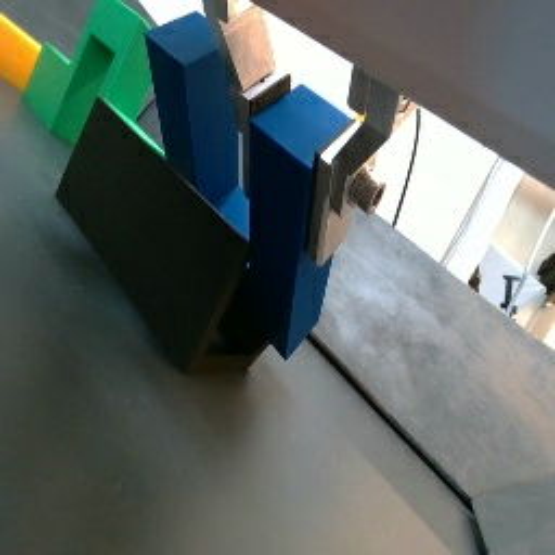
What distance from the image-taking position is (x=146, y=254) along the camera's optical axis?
0.16 m

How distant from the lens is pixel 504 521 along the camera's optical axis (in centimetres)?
23.5

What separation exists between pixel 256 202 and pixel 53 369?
0.08 m

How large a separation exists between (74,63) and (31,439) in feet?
0.94

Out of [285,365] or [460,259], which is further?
[460,259]

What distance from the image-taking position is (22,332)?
0.10 metres

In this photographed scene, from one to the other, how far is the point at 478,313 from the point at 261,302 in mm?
342

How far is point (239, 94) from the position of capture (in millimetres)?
124

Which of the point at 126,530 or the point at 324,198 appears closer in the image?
the point at 126,530

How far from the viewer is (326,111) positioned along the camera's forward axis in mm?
128

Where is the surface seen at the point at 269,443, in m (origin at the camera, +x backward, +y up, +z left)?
(-0.145, -0.053, 0.000)

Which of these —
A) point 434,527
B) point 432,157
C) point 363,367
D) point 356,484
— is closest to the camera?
point 356,484

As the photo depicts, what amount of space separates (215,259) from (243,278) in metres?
0.03

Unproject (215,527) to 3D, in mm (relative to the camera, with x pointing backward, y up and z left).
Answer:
(-91, -50, 15)

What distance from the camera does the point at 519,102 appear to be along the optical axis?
58 mm

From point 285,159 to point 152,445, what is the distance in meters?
0.08

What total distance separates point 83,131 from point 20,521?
16.6cm

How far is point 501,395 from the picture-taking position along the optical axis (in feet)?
1.13

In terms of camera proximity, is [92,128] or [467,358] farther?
[467,358]

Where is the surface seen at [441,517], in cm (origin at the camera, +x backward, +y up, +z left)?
(-22.4, -11.9, -11.3)

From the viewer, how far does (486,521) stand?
238mm

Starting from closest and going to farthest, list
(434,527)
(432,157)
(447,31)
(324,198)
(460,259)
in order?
1. (447,31)
2. (324,198)
3. (434,527)
4. (460,259)
5. (432,157)

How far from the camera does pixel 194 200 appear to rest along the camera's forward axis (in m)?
0.15
